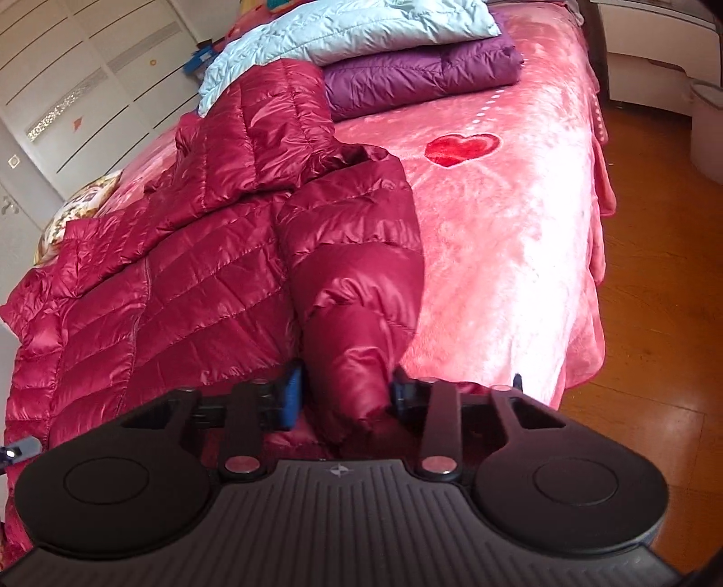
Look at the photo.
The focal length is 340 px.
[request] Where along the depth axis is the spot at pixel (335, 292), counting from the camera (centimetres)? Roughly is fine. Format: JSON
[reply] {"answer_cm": 14}
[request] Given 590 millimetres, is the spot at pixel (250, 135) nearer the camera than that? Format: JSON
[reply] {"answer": true}
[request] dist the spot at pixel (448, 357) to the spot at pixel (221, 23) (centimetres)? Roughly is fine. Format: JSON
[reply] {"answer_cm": 271}
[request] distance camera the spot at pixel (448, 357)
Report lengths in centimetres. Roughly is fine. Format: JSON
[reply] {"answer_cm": 16}
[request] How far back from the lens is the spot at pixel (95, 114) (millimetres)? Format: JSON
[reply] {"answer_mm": 1557}
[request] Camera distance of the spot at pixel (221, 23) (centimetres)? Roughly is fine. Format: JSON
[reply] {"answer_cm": 169}
